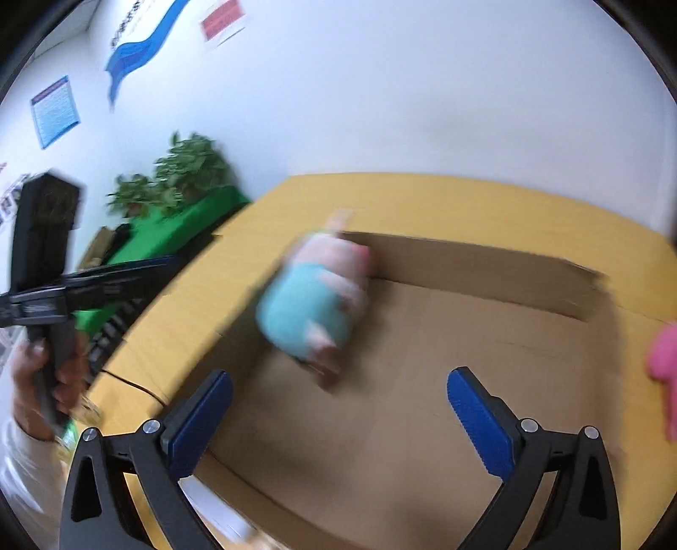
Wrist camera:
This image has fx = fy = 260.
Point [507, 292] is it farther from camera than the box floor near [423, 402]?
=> yes
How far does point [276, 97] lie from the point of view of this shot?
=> I'd say 27.6 inches.
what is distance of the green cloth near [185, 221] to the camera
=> Close to 37.5 inches.
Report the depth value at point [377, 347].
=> It's roughly 11.5 inches from the lens.
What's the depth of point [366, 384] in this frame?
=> Approximately 10.3 inches.
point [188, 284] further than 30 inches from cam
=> no
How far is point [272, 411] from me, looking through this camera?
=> I'd estimate 10.3 inches.
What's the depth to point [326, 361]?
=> The camera is 11.0 inches from point [326, 361].
